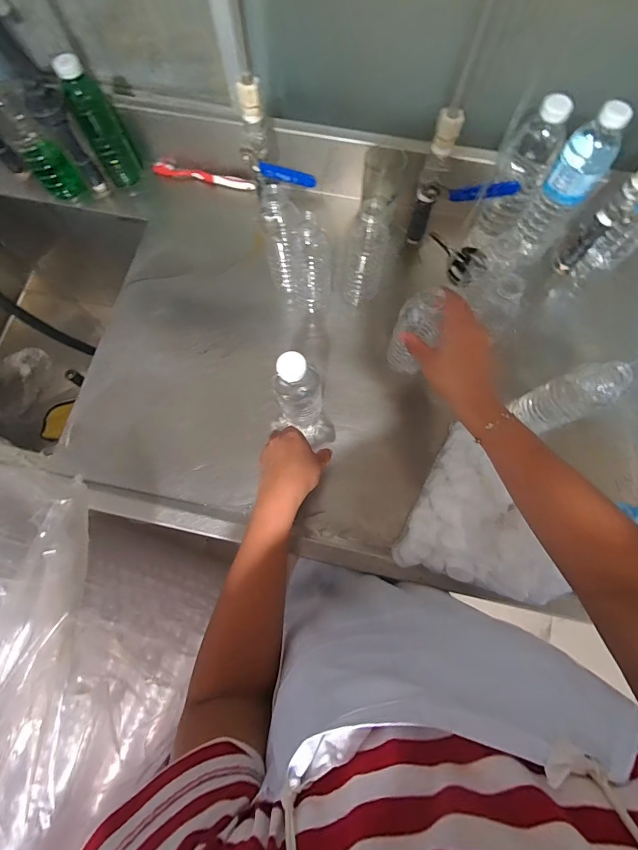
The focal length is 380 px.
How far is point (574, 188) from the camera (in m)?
0.516
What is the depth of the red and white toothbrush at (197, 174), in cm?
67.9
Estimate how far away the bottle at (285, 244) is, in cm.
56.9
